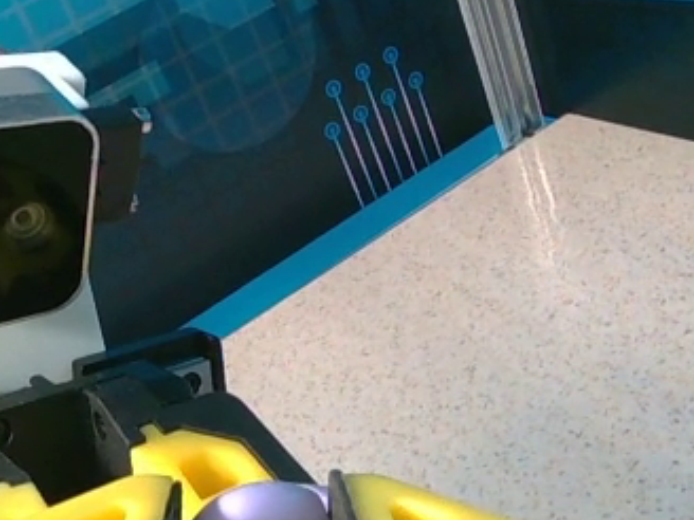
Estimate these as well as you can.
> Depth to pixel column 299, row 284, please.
about 82.4 cm
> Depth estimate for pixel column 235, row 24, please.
about 76.7 cm
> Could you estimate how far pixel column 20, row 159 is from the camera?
about 13.2 cm
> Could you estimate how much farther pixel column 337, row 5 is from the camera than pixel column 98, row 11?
about 12.0 cm
